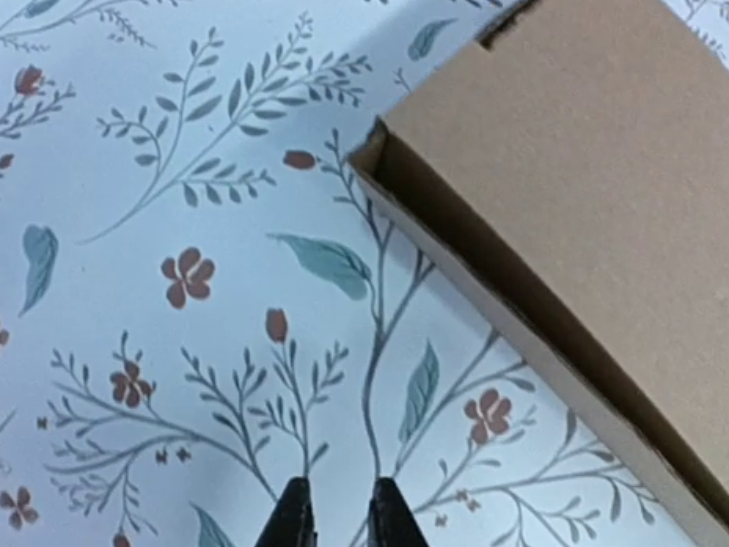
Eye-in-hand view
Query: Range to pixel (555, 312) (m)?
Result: About 0.11 metres from the camera.
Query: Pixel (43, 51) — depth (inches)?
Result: It's roughly 6 inches from the lens.
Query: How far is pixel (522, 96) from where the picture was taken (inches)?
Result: 4 inches from the camera.
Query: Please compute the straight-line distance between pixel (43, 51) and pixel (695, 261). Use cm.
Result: About 21 centimetres, straight-line.
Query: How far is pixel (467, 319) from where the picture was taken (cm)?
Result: The depth is 15 centimetres.
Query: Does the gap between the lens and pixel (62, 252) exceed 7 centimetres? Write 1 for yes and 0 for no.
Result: 1
